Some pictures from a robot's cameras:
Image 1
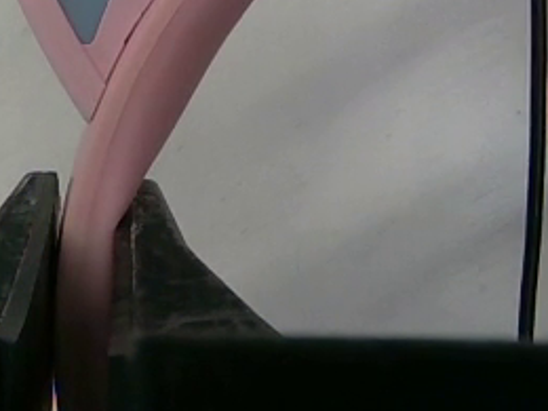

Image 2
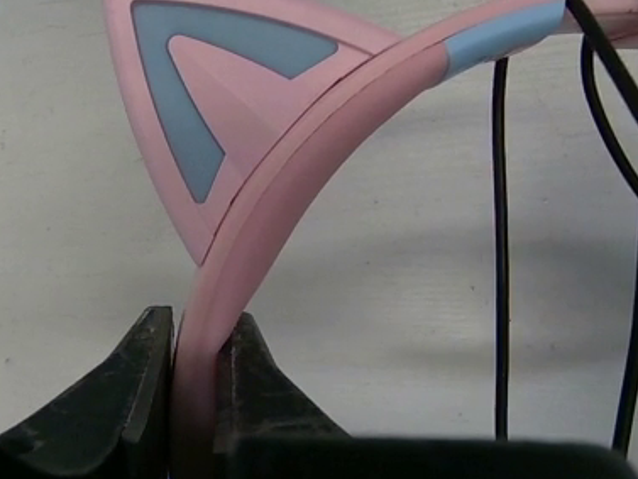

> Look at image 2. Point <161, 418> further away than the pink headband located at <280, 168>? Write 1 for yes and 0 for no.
0
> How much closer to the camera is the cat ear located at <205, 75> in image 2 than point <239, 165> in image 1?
18.6 centimeters
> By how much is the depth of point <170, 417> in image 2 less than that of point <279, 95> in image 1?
19.3 centimeters
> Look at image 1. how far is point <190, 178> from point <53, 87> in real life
6.4 centimeters
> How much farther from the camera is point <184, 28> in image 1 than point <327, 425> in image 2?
2.9 centimeters
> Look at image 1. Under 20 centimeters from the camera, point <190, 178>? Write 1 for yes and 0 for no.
0
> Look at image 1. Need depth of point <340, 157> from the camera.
29.7 centimeters
